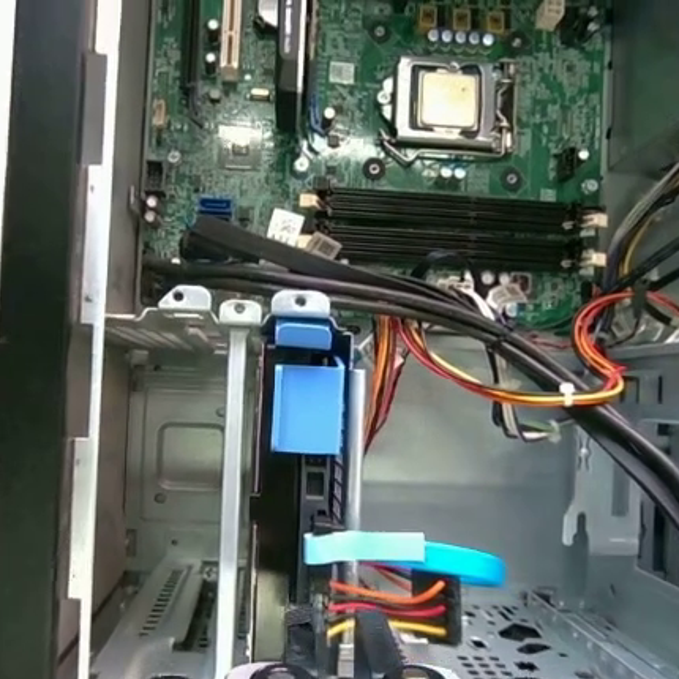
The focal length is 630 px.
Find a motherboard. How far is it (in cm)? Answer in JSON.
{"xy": [371, 133], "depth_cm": 33.2}
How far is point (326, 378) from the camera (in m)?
0.186
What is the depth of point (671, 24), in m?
0.297
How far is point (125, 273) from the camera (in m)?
0.297
